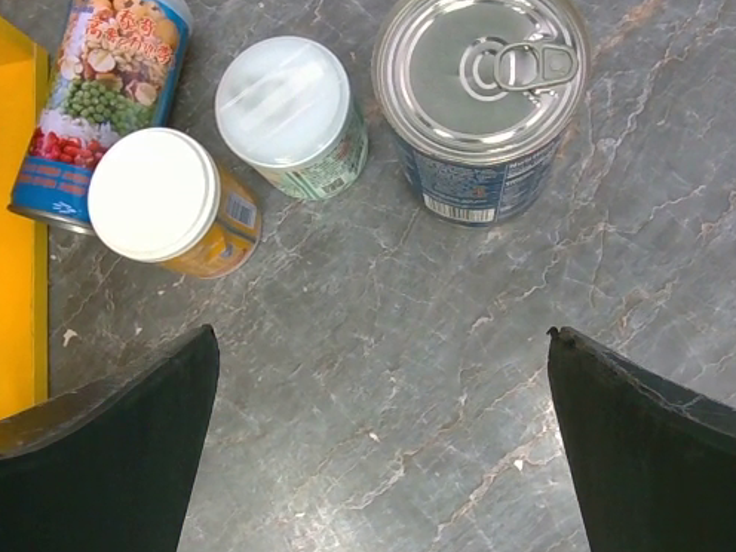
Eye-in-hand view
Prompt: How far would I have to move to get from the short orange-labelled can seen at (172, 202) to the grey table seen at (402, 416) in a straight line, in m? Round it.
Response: about 0.16 meters

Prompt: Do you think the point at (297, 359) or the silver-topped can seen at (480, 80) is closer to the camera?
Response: the silver-topped can seen at (480, 80)

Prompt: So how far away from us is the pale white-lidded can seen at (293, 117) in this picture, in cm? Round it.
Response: about 28 centimeters

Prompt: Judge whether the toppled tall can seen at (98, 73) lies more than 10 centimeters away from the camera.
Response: yes

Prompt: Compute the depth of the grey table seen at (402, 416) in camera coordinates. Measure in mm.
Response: about 318 millimeters

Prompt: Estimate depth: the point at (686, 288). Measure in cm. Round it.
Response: about 30 centimeters

